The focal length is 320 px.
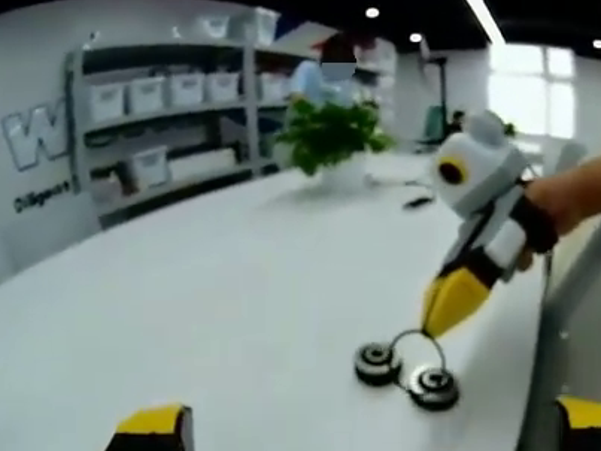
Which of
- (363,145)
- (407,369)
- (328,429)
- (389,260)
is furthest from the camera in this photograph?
(363,145)

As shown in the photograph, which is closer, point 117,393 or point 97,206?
point 117,393

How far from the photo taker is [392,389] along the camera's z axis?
0.24 meters

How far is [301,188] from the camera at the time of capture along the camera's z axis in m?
1.13

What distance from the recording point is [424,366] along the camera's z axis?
0.25 metres

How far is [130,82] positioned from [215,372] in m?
2.19

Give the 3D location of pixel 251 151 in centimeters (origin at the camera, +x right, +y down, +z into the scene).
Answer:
(-43.6, -63.2, 267.0)

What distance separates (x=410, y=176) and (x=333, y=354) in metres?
1.02

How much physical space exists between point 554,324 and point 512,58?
539.1 cm

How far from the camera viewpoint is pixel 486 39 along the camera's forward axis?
3.94 metres

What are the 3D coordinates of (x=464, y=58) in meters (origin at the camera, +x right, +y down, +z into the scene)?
(2.549, -2.907, 4.301)

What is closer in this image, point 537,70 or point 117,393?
point 117,393

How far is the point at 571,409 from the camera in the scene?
6.3cm

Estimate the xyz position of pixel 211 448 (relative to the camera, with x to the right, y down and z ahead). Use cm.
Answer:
(-8.1, 17.0, 20.0)

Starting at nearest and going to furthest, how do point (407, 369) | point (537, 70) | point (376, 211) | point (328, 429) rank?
point (328, 429) → point (407, 369) → point (376, 211) → point (537, 70)

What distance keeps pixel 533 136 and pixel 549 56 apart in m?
1.45

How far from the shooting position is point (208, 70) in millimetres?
2625

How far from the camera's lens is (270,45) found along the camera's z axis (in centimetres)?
260.1

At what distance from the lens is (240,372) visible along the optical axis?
0.29 meters

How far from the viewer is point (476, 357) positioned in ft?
0.82

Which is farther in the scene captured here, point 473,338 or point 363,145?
point 363,145

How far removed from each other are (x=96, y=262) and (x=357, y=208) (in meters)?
0.69

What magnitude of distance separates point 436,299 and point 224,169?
2585 millimetres
